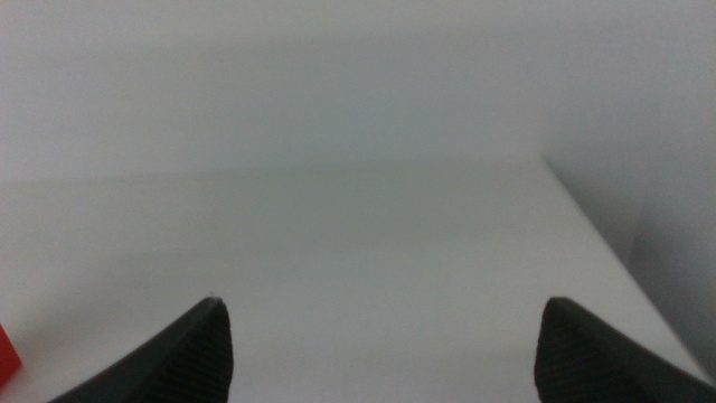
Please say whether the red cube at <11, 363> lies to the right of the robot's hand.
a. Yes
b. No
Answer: b
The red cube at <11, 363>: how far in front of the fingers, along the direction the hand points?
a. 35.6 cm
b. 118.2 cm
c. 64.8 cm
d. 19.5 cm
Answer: d
